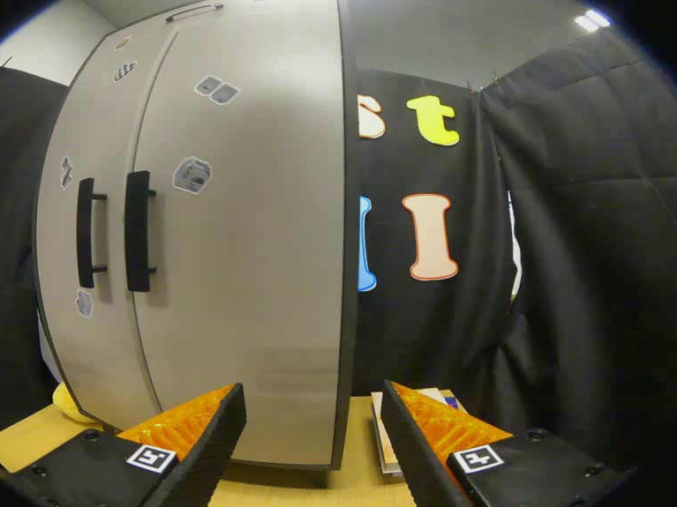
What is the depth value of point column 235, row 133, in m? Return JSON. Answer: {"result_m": 0.273}
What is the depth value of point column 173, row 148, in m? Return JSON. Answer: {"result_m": 0.270}
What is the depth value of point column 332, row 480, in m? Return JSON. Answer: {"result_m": 0.393}
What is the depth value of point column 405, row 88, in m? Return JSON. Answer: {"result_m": 0.915}
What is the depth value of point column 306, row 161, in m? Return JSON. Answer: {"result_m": 0.278}
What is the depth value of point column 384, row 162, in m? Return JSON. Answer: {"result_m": 0.863}
